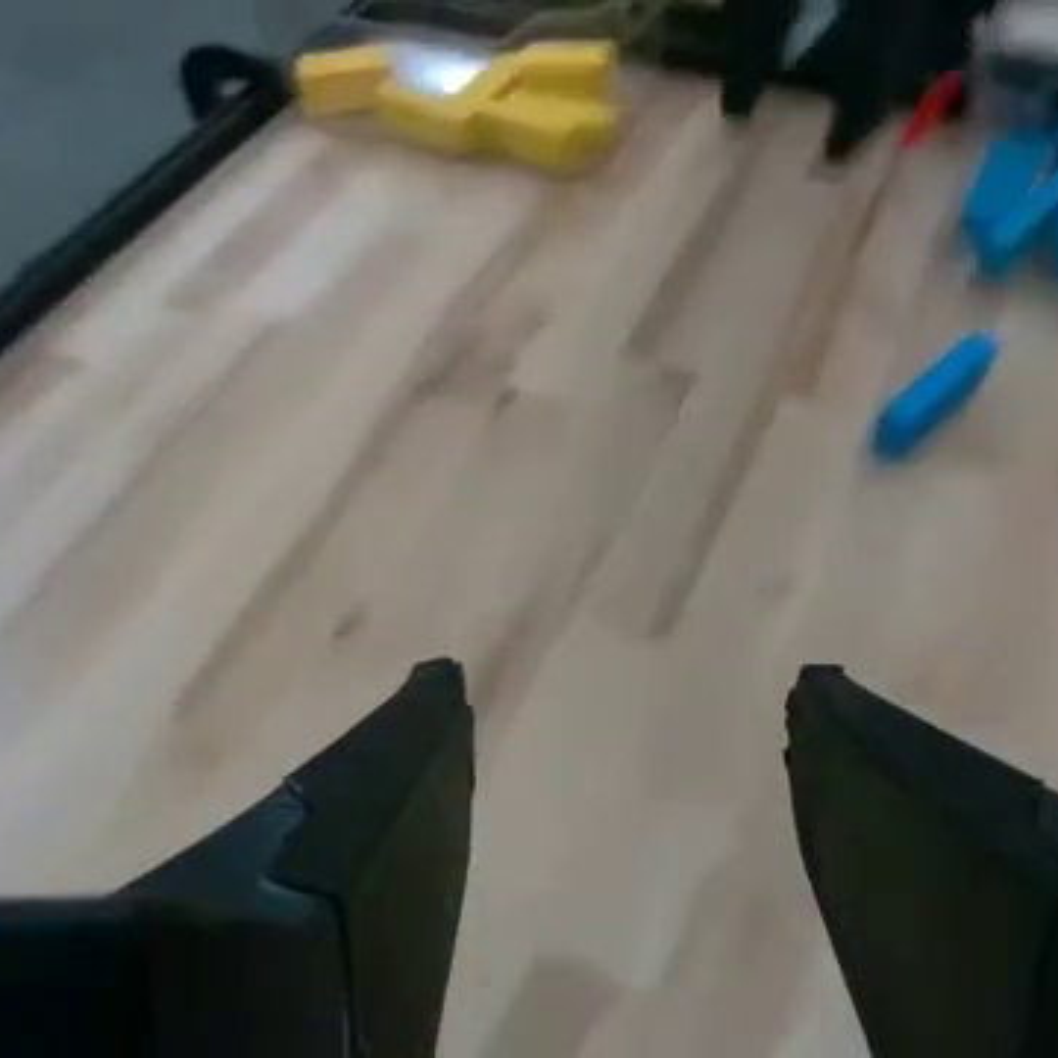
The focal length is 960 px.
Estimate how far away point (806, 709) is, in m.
0.101
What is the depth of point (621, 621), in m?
0.402
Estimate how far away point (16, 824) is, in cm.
36.4
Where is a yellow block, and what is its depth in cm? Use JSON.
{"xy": [568, 69], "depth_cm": 61.3}
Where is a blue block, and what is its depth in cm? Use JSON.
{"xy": [933, 398], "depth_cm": 44.0}
